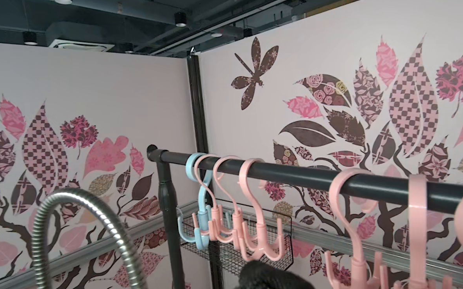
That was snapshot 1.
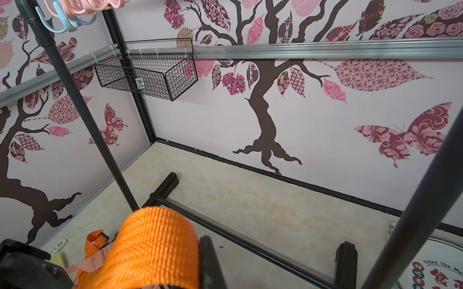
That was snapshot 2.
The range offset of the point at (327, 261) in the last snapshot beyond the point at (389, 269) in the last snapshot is 12.1 inches.
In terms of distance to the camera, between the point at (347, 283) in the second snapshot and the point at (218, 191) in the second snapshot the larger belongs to the point at (218, 191) in the second snapshot.
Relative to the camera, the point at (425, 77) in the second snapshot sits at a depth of 20.2 inches.
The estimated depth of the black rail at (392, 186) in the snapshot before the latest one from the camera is 7.2 inches.
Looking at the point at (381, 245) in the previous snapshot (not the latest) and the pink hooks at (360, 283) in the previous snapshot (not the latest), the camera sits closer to the pink hooks at (360, 283) in the previous snapshot (not the latest).
